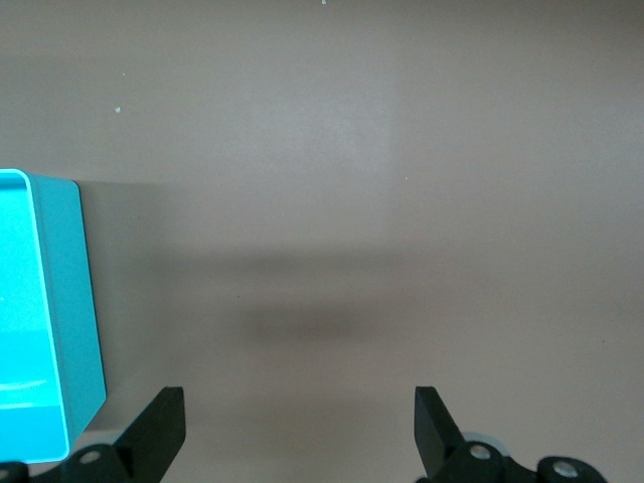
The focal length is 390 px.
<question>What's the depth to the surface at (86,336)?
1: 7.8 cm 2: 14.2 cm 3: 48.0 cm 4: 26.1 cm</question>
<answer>3</answer>
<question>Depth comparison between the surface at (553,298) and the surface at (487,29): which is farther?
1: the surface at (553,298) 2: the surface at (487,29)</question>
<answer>1</answer>
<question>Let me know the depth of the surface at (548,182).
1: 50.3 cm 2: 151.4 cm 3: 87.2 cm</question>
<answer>1</answer>
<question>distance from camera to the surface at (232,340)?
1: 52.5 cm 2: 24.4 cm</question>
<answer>1</answer>
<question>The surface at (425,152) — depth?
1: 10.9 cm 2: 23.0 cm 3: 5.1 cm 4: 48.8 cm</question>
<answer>4</answer>
